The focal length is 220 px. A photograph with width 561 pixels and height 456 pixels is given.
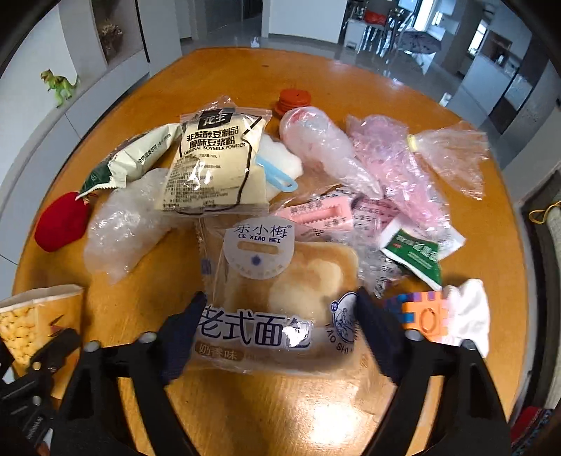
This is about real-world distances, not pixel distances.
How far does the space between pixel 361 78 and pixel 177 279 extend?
1.346ft

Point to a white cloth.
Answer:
[470,312]

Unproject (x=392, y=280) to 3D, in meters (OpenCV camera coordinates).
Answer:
(0.083, 0.033, 0.143)

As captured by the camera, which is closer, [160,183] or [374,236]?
[160,183]

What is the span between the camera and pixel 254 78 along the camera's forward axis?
9.95 inches

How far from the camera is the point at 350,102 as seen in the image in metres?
0.24

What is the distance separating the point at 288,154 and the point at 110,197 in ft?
0.43

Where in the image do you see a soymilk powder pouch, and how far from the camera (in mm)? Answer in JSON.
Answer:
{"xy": [214, 161], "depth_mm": 116}

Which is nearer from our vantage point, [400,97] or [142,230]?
[142,230]

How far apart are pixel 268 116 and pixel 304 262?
102 millimetres

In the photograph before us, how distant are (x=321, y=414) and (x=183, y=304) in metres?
0.12

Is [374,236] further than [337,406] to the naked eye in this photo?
Yes

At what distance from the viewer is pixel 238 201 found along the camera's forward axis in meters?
0.11

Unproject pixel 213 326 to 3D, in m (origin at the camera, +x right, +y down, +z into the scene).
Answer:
(-0.030, 0.039, 0.086)

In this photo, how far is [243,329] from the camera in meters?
0.09

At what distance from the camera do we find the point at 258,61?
0.29 meters

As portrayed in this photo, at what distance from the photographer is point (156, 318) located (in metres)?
0.12

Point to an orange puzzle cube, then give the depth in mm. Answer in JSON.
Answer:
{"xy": [421, 316], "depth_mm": 106}

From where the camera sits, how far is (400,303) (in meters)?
0.12

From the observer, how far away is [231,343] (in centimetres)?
8.2
